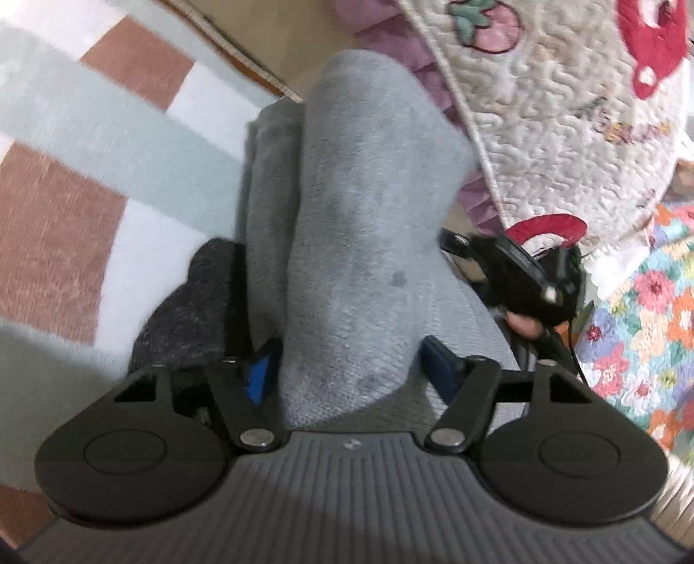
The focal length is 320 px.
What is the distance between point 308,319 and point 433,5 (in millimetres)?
267

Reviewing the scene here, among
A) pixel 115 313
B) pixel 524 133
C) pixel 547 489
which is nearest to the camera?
pixel 547 489

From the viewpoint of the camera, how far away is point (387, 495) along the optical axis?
47 millimetres

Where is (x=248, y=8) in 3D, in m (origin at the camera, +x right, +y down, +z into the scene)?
(-0.083, -0.224, 0.194)

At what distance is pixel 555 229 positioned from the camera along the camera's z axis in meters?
0.464

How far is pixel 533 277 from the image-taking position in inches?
10.02

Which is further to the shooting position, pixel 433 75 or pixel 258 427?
pixel 433 75

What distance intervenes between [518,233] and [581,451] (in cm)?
50.0

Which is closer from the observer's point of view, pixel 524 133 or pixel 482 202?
pixel 524 133

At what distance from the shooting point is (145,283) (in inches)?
4.93

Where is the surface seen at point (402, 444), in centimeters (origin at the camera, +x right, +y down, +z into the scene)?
(1.1, 3.5, 6.1)

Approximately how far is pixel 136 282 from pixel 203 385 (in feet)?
0.228

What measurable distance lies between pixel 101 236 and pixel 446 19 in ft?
0.968

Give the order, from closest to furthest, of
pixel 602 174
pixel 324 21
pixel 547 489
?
1. pixel 547 489
2. pixel 324 21
3. pixel 602 174

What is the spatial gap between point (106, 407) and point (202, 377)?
0.106 ft

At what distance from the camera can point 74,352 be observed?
0.290 feet

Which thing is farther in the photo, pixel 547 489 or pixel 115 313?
pixel 115 313

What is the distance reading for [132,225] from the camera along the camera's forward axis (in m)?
0.125

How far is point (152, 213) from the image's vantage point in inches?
5.36

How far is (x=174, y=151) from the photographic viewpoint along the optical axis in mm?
155

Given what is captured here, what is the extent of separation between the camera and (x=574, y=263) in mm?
272

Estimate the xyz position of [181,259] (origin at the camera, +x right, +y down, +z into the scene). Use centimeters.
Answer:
(-8.2, -0.8, 14.6)

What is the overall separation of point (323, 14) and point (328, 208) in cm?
20.2
